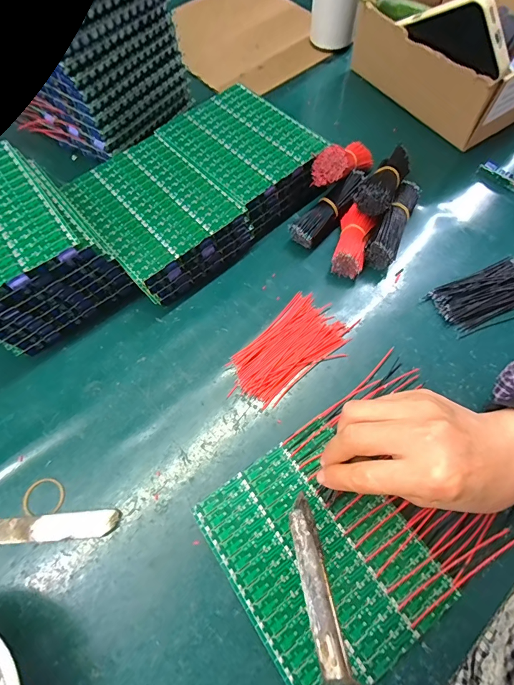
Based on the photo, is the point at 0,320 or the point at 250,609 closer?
the point at 250,609

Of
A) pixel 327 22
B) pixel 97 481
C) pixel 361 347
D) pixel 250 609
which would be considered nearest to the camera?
pixel 250 609

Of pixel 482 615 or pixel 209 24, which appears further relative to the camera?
pixel 209 24

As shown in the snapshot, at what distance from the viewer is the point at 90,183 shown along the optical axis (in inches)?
14.17

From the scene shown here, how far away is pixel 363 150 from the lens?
1.363 ft

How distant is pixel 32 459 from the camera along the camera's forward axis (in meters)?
0.297

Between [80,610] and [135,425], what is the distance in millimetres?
131

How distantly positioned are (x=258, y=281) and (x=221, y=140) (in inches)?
6.28

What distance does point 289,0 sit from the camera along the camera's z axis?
576 mm

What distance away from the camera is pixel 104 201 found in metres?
0.350

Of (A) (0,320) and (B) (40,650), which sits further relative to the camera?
(A) (0,320)

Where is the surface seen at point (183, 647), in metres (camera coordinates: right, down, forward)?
(-0.050, 0.206, 0.242)

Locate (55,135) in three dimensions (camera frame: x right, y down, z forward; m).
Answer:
(-0.246, -0.252, 0.436)

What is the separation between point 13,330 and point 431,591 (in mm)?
375

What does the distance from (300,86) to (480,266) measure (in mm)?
353

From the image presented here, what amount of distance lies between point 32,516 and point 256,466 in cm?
17.8

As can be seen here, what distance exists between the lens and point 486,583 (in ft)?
0.825

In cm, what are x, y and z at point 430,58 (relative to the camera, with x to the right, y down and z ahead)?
(19.1, -31.3, 39.5)

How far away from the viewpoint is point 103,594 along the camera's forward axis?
0.841 feet

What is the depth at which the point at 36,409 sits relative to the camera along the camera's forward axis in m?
0.315

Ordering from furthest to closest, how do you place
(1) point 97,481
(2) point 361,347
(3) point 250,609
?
(2) point 361,347 > (1) point 97,481 > (3) point 250,609

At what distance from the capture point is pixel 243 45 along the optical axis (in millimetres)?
530

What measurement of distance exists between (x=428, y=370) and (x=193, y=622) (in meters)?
0.271
